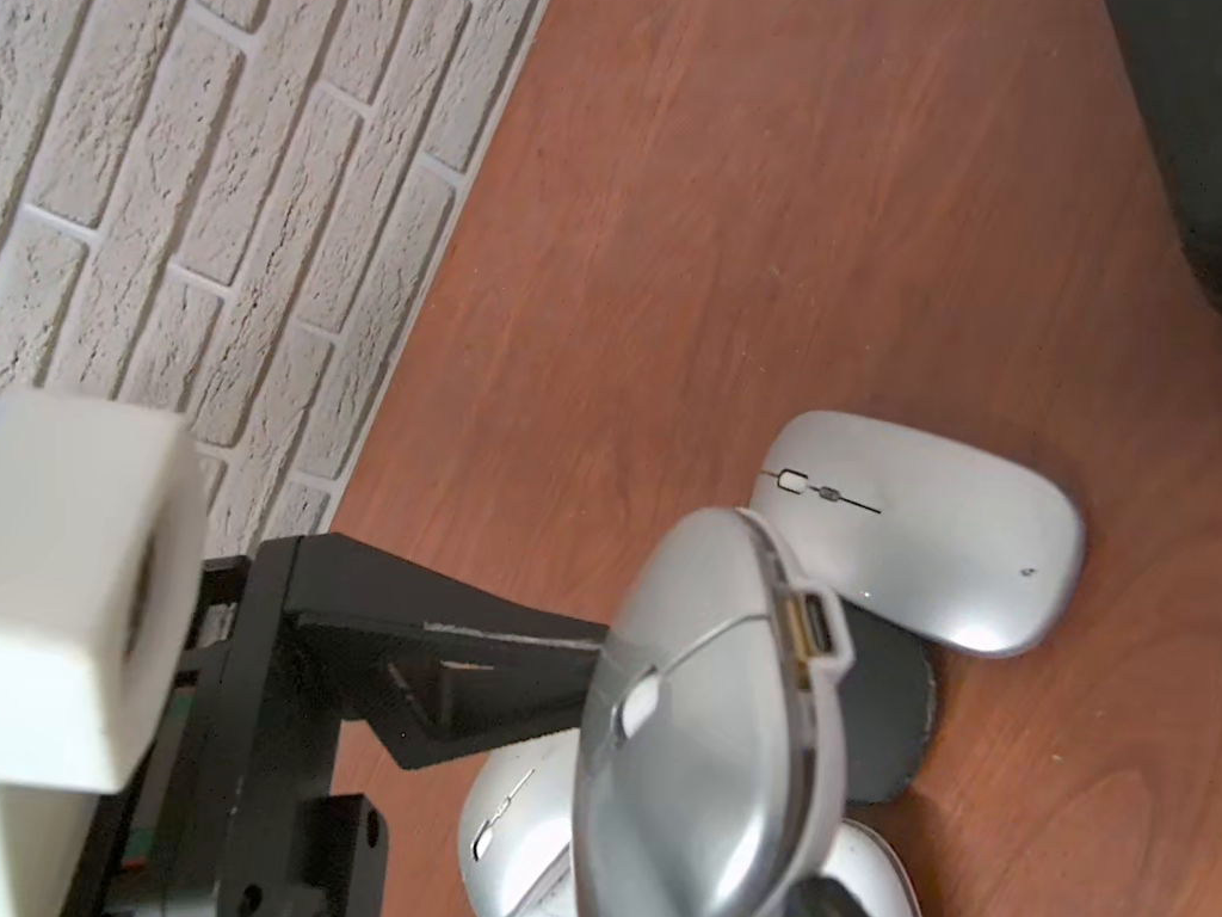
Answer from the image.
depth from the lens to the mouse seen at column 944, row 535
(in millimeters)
251 mm

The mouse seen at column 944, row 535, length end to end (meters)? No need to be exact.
0.11 m

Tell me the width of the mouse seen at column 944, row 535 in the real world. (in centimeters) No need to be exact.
6 cm

